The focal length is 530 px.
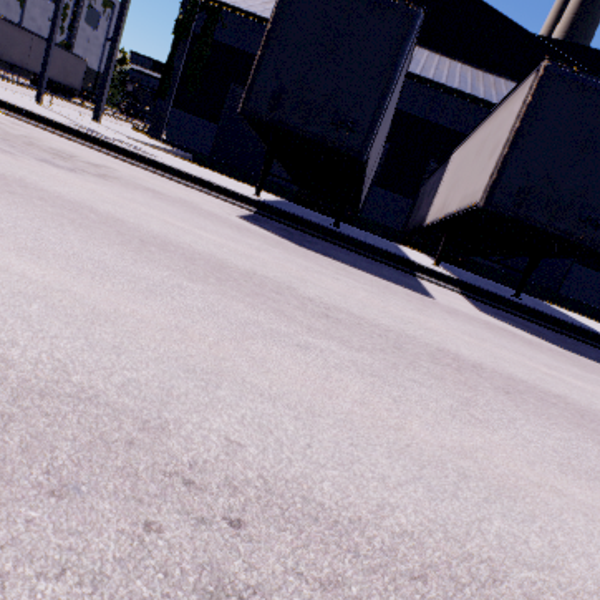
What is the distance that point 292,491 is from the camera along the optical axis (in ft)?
6.49

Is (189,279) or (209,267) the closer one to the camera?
(189,279)

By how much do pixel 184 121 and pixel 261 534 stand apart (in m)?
27.0

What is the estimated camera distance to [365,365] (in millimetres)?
3947

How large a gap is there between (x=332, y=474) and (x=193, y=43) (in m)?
27.2

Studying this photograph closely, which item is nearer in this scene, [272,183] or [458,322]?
[458,322]

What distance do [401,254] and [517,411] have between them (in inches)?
371

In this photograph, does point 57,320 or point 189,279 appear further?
point 189,279

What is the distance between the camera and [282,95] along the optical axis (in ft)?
33.9

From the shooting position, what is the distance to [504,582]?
1.92 meters

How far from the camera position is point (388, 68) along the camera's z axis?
33.2 feet

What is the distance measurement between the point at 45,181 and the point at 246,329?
4.03 metres

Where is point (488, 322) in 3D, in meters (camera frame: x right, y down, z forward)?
(3.20, 0.41, 9.11)

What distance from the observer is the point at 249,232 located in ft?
28.6

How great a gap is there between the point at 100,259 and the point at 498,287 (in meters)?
13.3

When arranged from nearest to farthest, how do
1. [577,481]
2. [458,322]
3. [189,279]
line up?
[577,481] < [189,279] < [458,322]

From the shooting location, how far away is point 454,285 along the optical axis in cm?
1241

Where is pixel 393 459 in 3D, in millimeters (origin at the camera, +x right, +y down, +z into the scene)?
(460, 793, 2572)

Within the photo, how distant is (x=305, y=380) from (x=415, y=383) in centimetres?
116

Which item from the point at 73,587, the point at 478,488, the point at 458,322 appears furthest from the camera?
the point at 458,322

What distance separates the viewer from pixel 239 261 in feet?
19.9

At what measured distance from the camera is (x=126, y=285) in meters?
3.65

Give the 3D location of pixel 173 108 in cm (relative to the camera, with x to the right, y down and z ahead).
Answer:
(-618, -920, 2634)
